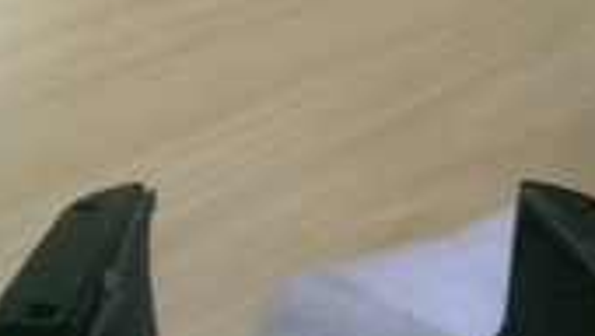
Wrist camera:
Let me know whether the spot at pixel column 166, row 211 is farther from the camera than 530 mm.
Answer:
no
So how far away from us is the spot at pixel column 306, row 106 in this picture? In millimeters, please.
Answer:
255 mm
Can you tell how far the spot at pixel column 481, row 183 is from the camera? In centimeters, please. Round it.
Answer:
26 cm
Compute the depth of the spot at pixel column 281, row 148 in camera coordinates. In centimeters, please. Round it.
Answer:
24 cm
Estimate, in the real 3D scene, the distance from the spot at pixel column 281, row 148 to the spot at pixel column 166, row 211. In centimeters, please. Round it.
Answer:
5 cm
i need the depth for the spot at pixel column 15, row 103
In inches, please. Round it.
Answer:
9 in
